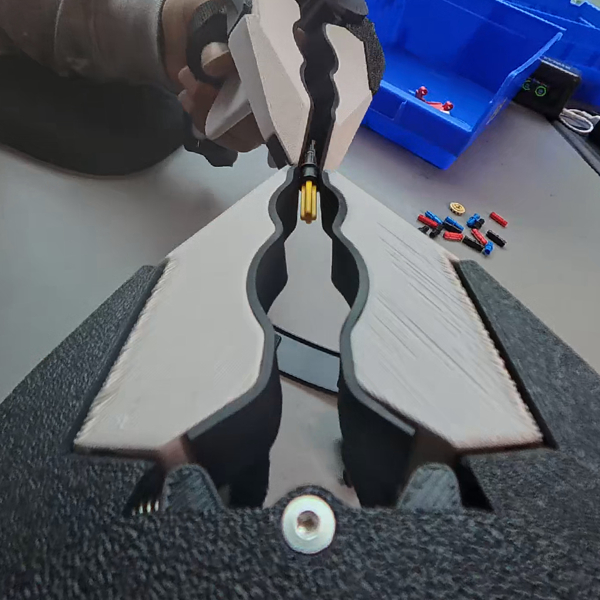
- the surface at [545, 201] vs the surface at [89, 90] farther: The surface at [545, 201].
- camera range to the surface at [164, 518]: 5.8 centimetres.
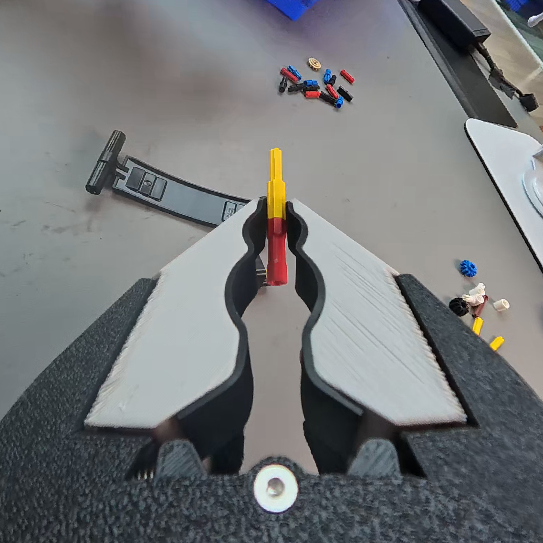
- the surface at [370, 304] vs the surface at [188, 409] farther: The surface at [370, 304].
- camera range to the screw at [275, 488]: 5.7 centimetres.
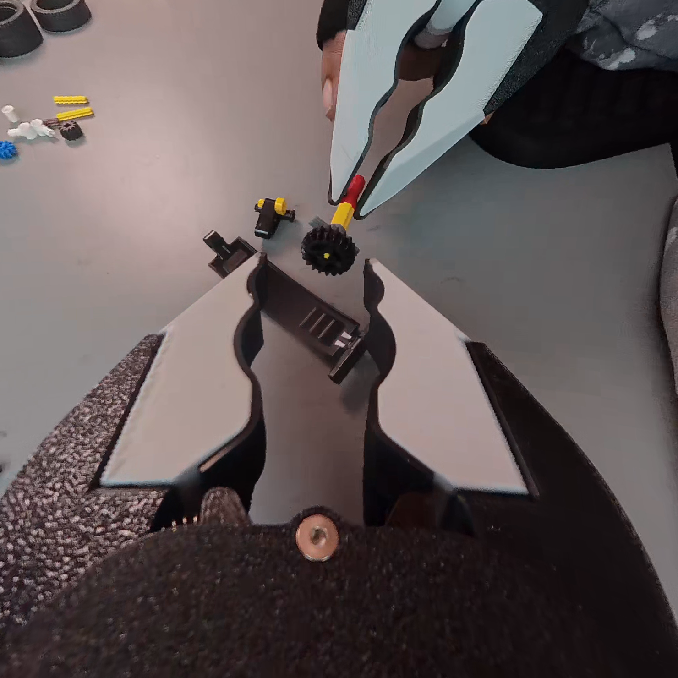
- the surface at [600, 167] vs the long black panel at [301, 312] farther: The surface at [600, 167].
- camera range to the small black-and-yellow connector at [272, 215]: 19.8 centimetres.
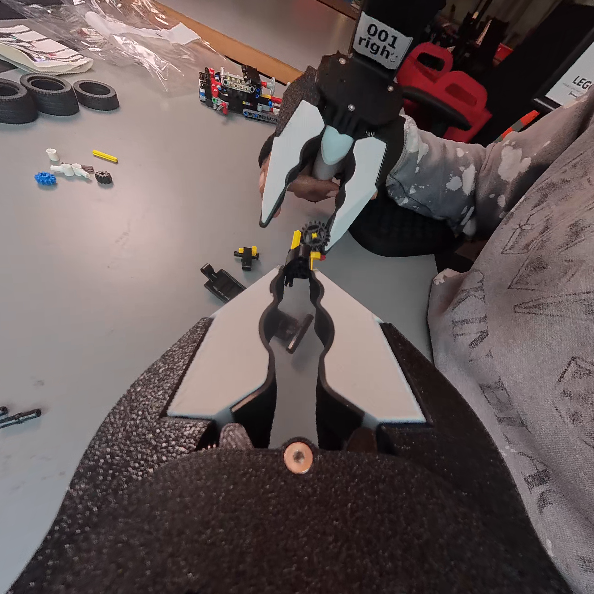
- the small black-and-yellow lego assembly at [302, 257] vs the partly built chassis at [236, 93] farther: The partly built chassis.
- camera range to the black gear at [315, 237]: 15.9 centimetres.
